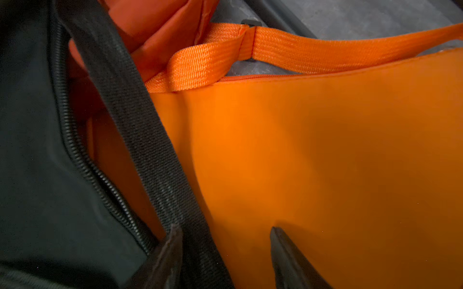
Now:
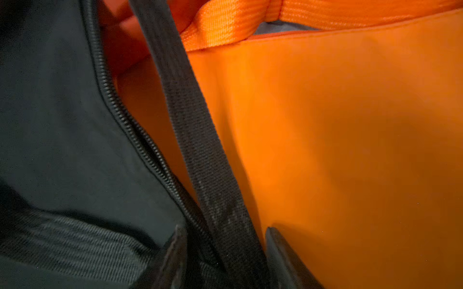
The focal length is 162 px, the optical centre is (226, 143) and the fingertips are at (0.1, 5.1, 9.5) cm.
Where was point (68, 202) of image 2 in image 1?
[29, 251]
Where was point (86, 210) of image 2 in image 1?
[48, 257]
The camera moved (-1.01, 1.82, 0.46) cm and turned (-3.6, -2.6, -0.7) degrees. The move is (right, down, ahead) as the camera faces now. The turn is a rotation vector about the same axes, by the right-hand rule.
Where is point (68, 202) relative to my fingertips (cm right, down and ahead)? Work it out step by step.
In image 1: (29, 251)
Lens distortion: small, but non-square pixels can throw off triangulation
Depth by eye: about 9.5 cm
Right of the camera: about -9.4 cm
Down from the camera: about 3.2 cm
Offset = (right, down, depth) - fingertips = (-9.4, 3.2, 9.5) - (0.1, 5.1, 9.5) = (-9.5, -1.9, 0.0) cm
Between the fingers? no
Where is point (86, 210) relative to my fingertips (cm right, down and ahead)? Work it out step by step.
In image 1: (48, 257)
Lens distortion: small, but non-square pixels can throw off triangulation
Depth by eye: about 9.5 cm
Right of the camera: about -8.3 cm
Down from the camera: about 3.7 cm
Offset = (right, down, depth) - fingertips = (-8.3, 3.7, 9.5) - (0.1, 5.1, 9.5) = (-8.4, -1.4, 0.0) cm
Between the fingers? no
